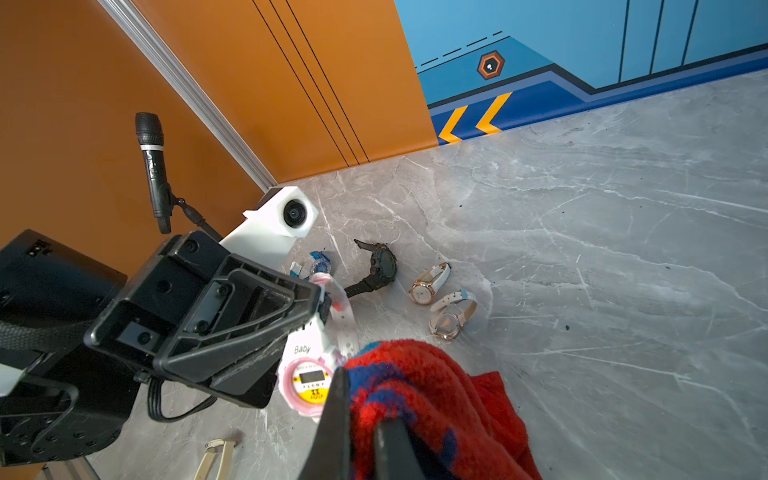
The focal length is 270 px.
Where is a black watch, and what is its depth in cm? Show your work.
Position in the image: (380, 279)
Edge pixels: (368, 291), (377, 243)
Size in pixels = sqrt((377 - 368)^2 + (291 - 243)^2) = 49 px
True size: about 6.9 cm
Depth = focal length * true size / size in pixels = 270 * 6.9 / 49 = 38.0 cm
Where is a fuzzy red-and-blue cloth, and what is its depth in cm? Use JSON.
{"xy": [409, 382], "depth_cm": 8.2}
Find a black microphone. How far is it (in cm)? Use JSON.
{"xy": [148, 122], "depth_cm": 54.3}
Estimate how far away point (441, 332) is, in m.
0.323
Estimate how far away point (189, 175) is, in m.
0.754
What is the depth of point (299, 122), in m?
0.737
